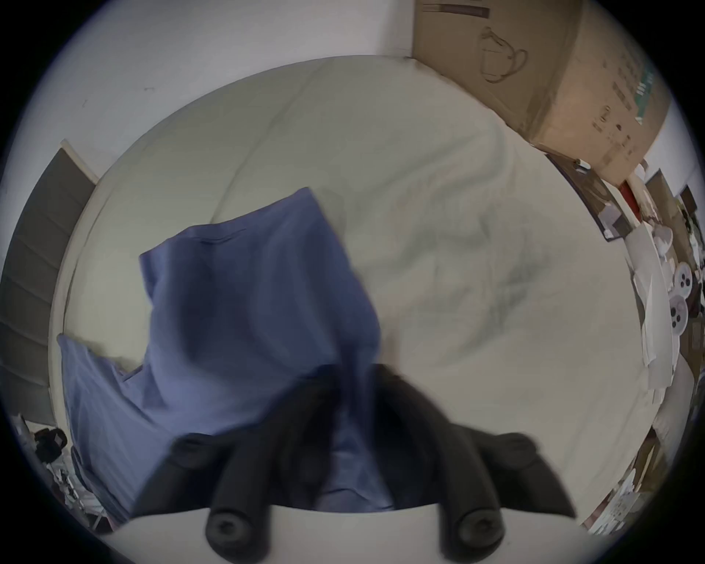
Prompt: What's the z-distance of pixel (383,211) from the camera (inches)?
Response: Roughly 5.5 in

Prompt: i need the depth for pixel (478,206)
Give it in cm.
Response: Roughly 14.1 cm

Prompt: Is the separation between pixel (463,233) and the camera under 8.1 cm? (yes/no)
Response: No

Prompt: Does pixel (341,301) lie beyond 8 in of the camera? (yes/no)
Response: No

